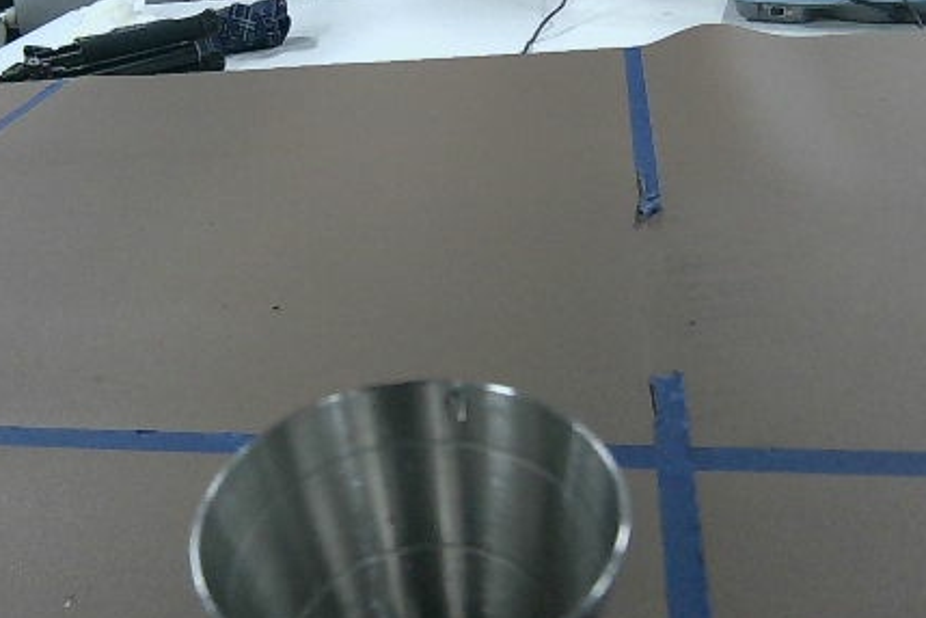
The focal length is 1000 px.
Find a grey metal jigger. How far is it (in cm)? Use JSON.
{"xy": [409, 552], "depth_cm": 14.6}
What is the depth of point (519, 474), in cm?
13.8
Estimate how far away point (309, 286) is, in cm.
40.7
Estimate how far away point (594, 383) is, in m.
0.32
